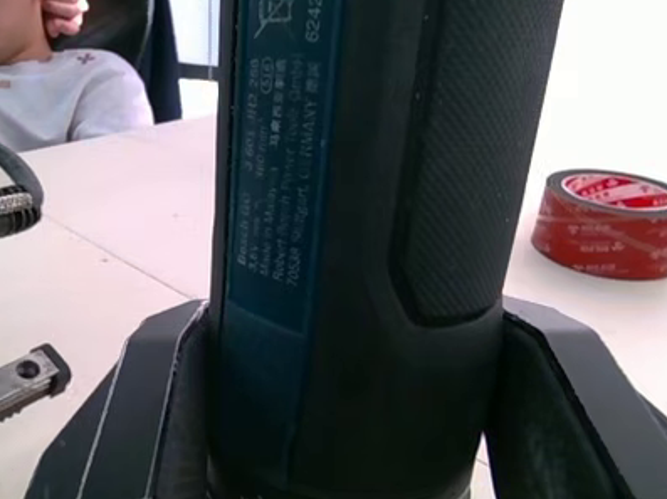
<question>i need the depth for point x=309, y=299
A) 26.0 centimeters B) 13.5 centimeters C) 49.9 centimeters D) 7.1 centimeters</question>
<answer>D</answer>
<question>Tell me how far into the scene point x=598, y=288 sits, measured from the camera.
A) 44.2 centimeters B) 6.4 centimeters C) 12.2 centimeters D) 23.2 centimeters</question>
<answer>A</answer>
<question>What is the distance between the camera and point x=587, y=278?
A) 6.4 centimeters B) 23.7 centimeters C) 12.3 centimeters D) 45.4 centimeters</question>
<answer>D</answer>
<question>I'd like the distance from the camera to point x=222, y=498.
A) 66.7 centimeters B) 17.0 centimeters C) 8.6 centimeters D) 33.7 centimeters</question>
<answer>C</answer>
<question>What's the distance between point x=222, y=318 and point x=247, y=89?
A) 2.7 centimeters B) 4.4 centimeters C) 7.1 centimeters D) 11.4 centimeters</question>
<answer>A</answer>
<question>How far is point x=247, y=89 from me, looking through this camera?
A) 6.8 centimeters B) 11.3 centimeters</question>
<answer>A</answer>
<question>Estimate, in the real 3D scene, the distance from point x=444, y=309 to point x=222, y=498.
A) 4.0 centimeters B) 0.4 centimeters C) 0.9 centimeters D) 1.9 centimeters</question>
<answer>A</answer>
<question>camera to point x=222, y=318 distance pls
A) 7.8 centimeters B) 4.2 centimeters C) 14.6 centimeters D) 2.2 centimeters</question>
<answer>A</answer>
